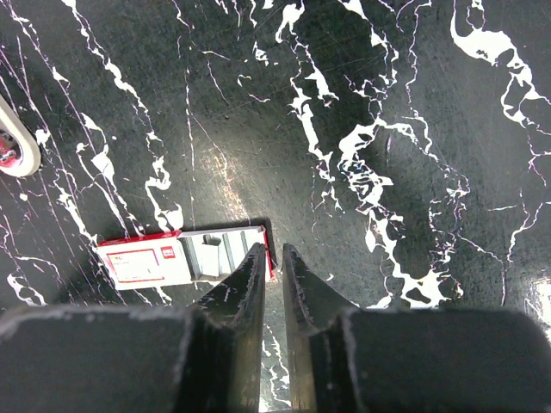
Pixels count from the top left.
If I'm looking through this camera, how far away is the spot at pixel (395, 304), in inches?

9.5 inches

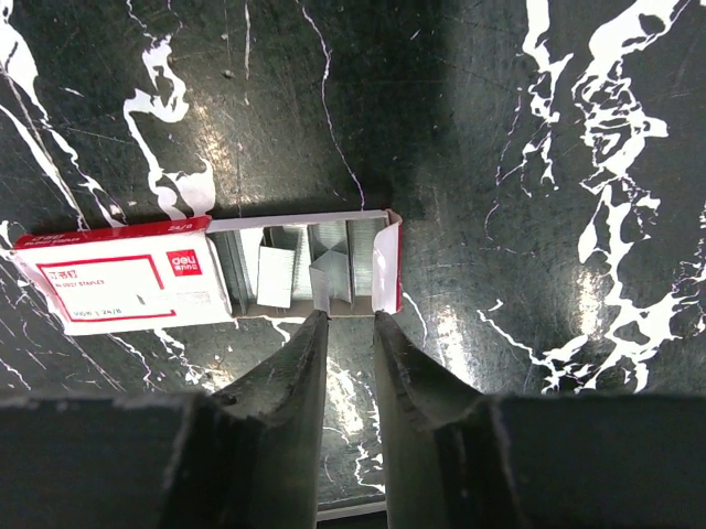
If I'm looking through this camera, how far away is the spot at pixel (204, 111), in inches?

5.1 inches

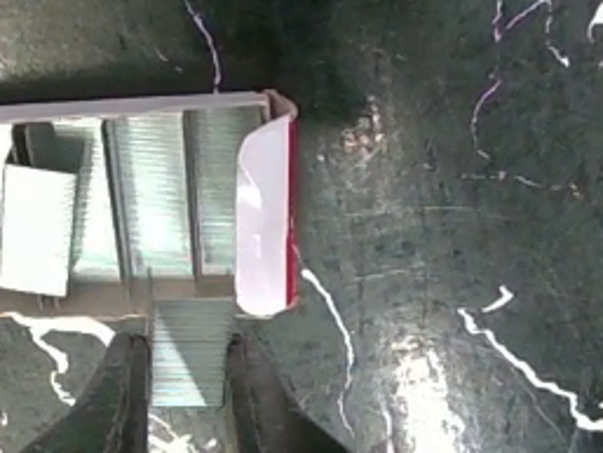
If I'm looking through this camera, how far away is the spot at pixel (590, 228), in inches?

6.8 inches

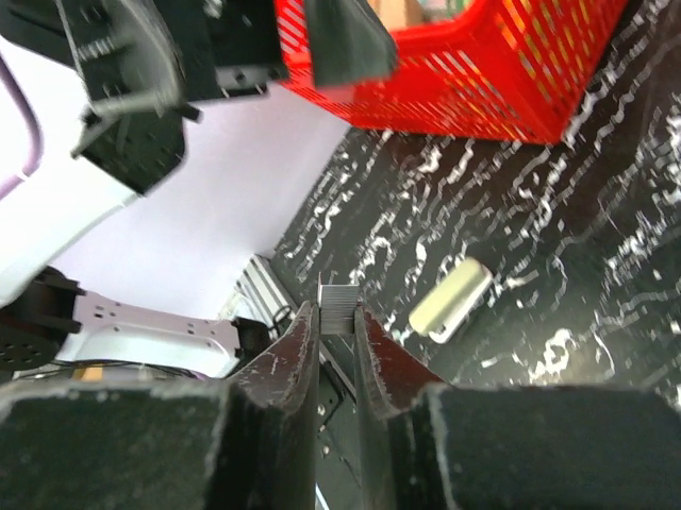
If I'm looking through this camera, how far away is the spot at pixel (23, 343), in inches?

14.7 inches

